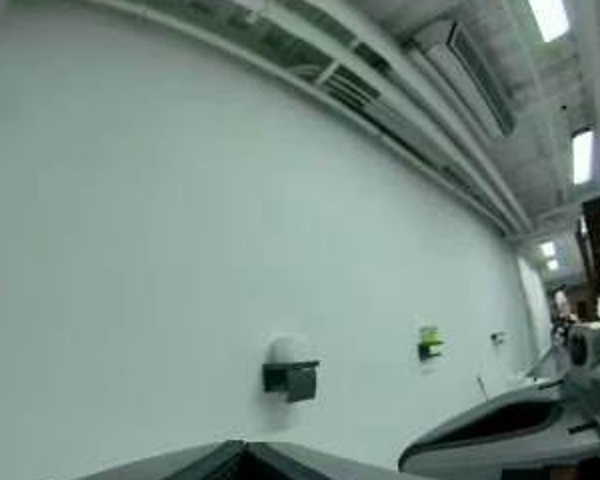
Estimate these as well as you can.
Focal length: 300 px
Input: Which of the spot at pixel (295, 231) and the spot at pixel (365, 245) is at the front, depth-wise? Answer in a sentence.
Output: Between the spot at pixel (295, 231) and the spot at pixel (365, 245), the one that comes first in depth is the spot at pixel (295, 231).
Input: Does the spot at pixel (271, 341) sit beyond the 1 foot mark from the camera?
Output: Yes.
Input: Work out how far the spot at pixel (411, 141) is from the camera's viewpoint. Answer in a sentence.
Output: The spot at pixel (411, 141) has a depth from the camera of 7.3 feet.
Input: Where along the depth axis is the spot at pixel (269, 73), counting from the camera? Answer in a sentence.
Output: The spot at pixel (269, 73) sits 4.9 feet from the camera.
Input: The spot at pixel (295, 231) is how far from the spot at pixel (271, 341)? Answer in a sentence.
Output: The direct distance between the spot at pixel (271, 341) and the spot at pixel (295, 231) works out to 1.5 feet.
Input: The spot at pixel (413, 231) — depth? Answer in a sentence.
Output: The camera is separated from the spot at pixel (413, 231) by 6.5 feet.
